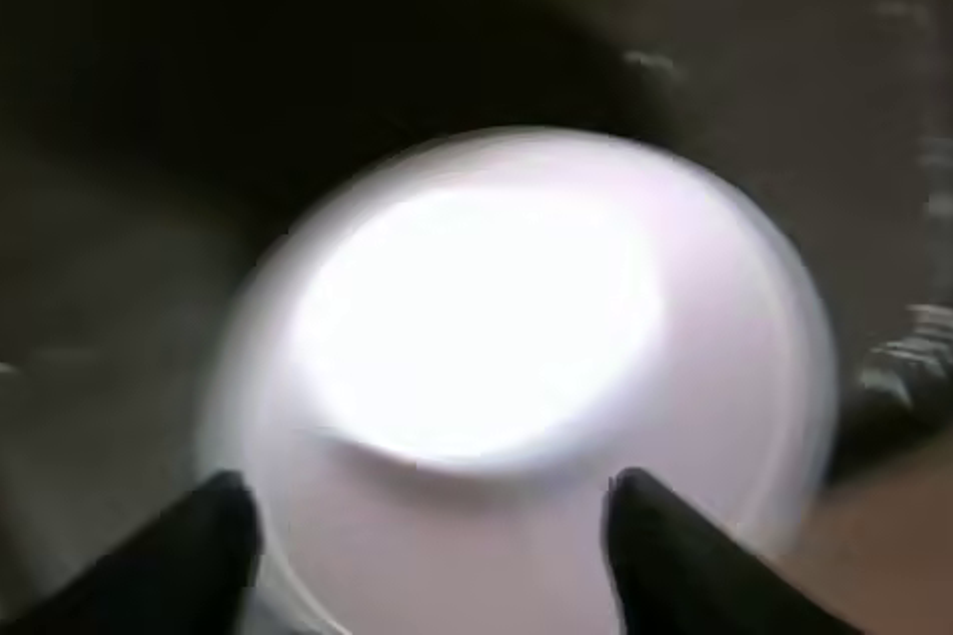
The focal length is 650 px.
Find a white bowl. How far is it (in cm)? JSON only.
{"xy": [475, 315], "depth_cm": 16.1}
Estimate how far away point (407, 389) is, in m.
0.163
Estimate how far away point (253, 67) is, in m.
0.146
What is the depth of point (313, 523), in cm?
16.5
